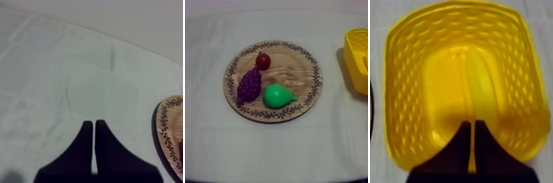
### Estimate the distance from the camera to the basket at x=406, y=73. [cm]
26.3 cm

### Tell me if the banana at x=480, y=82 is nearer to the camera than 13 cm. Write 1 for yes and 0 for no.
0

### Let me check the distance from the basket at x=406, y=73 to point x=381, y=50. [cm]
12.2 cm

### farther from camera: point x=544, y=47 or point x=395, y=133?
point x=544, y=47

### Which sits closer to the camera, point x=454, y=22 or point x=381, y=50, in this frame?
point x=454, y=22

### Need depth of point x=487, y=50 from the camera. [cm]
31.8 cm

